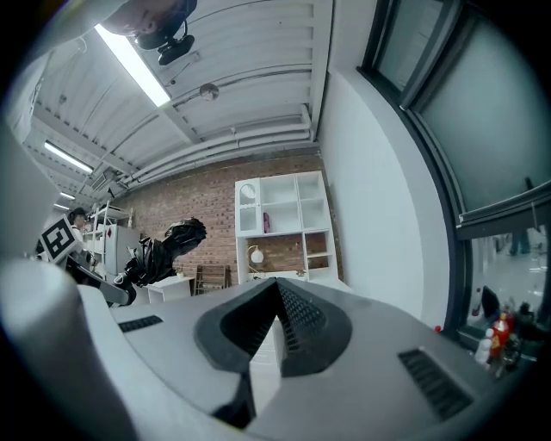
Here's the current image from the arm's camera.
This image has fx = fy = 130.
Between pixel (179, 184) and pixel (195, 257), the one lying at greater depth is pixel (179, 184).
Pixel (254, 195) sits 143 cm from the camera.
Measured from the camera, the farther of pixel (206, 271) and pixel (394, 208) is pixel (206, 271).
